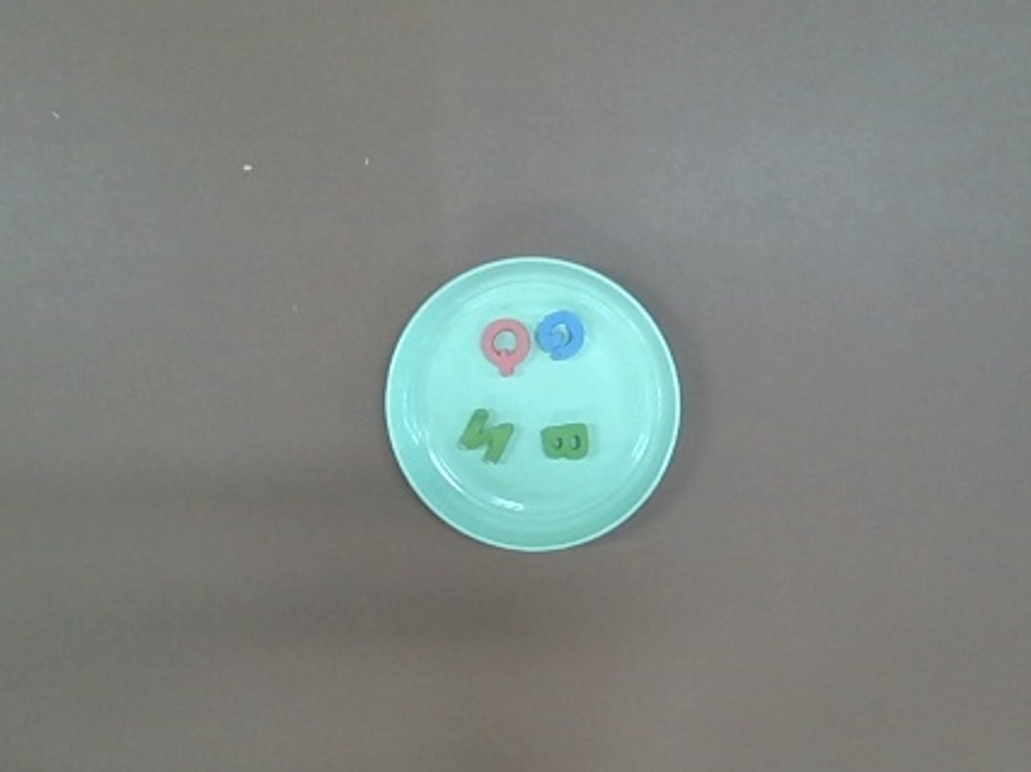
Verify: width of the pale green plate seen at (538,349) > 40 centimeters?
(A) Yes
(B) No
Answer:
B
